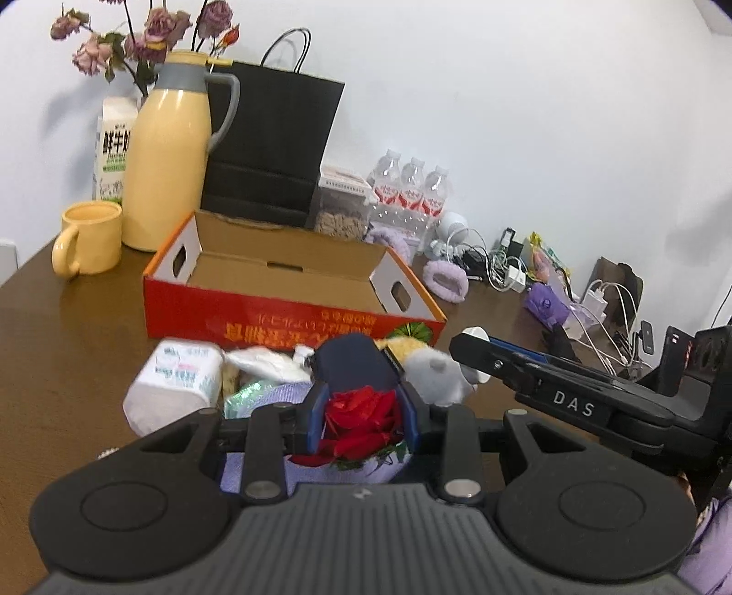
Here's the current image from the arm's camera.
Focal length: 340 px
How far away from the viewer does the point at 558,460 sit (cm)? 6.4 cm
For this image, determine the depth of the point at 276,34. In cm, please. 52.3 cm
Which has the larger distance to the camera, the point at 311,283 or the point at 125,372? the point at 311,283
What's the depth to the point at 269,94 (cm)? 51.3 cm
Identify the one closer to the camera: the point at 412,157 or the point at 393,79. the point at 393,79
